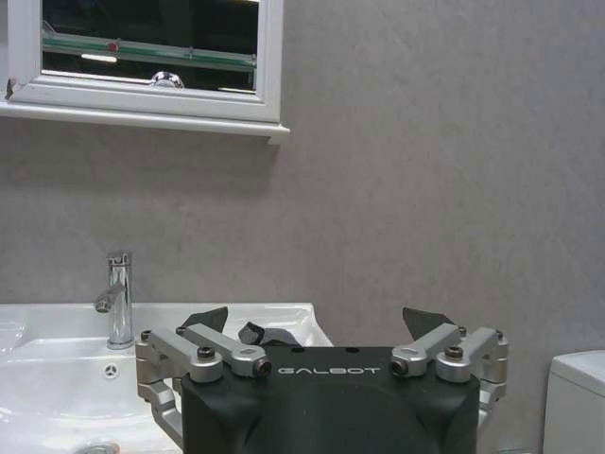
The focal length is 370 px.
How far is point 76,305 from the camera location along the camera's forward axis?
769 mm

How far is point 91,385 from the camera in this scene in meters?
0.669

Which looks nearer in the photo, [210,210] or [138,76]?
[138,76]

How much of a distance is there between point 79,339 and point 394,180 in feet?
2.555

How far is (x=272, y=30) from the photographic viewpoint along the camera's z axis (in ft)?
2.350

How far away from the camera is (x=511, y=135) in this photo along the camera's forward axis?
95.1 cm

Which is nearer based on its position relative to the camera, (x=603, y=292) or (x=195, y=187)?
(x=195, y=187)

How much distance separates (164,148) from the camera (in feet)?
2.608

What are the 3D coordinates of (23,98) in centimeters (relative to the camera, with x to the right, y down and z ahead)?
(-48.0, -23.0, 64.2)

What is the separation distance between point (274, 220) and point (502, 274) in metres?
0.621

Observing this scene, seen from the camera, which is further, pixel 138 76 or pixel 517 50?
pixel 517 50

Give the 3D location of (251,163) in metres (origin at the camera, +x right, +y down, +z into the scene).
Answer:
(-0.103, -0.150, 0.832)

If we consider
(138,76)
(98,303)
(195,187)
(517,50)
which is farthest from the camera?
(517,50)

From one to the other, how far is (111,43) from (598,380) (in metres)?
1.294

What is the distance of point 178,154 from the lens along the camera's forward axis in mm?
801

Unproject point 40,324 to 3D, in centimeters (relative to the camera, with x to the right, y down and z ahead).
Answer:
(-52.0, 19.2, 74.0)

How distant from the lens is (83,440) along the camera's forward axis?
2.048ft

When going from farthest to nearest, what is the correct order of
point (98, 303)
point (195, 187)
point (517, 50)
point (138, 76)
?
point (517, 50) → point (195, 187) → point (138, 76) → point (98, 303)

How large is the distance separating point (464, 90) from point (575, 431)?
2.942ft

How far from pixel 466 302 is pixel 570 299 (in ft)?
1.052

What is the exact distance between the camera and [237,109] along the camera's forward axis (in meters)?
0.712

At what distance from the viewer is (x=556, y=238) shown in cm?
99.3

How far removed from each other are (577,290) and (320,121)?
0.848 m
